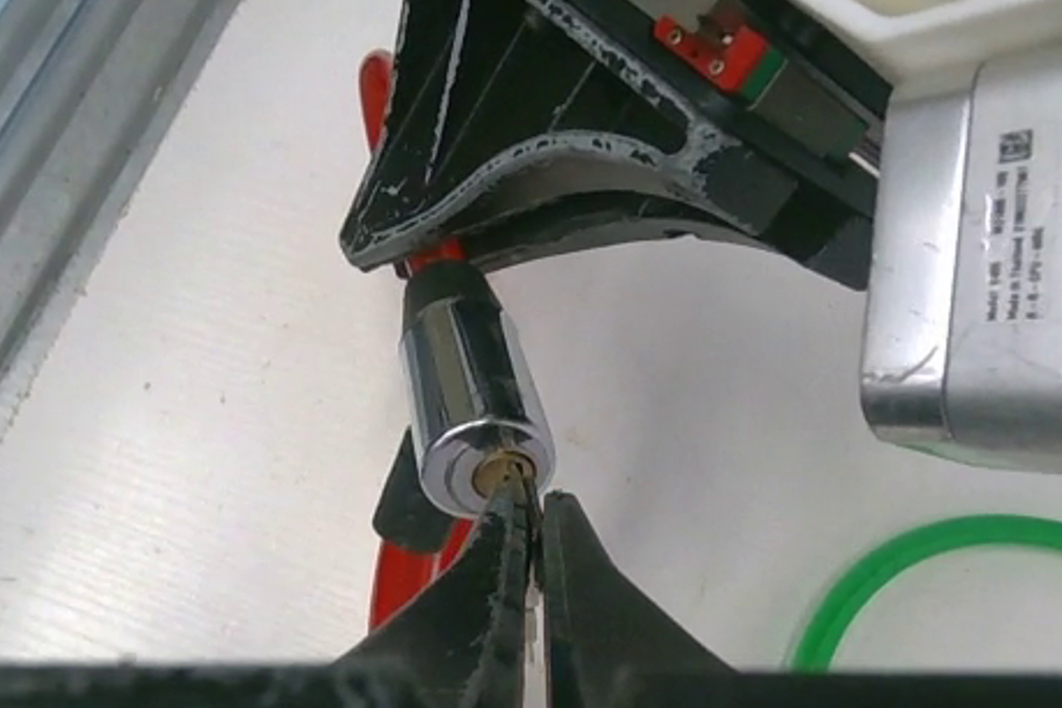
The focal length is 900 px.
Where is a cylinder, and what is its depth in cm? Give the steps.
Location: (480, 424)
Opposite edges: (411, 396), (530, 378)
Size in the image = √((530 − 411)² + (396 − 378)²) = 120 px
Physical size ≈ 2.3 cm
Distance = focal length × physical size ÷ size in the image = 900 × 2.3 ÷ 120 = 17.2 cm
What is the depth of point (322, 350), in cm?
35.7
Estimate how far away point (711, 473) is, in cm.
36.1
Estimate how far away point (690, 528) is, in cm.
35.3
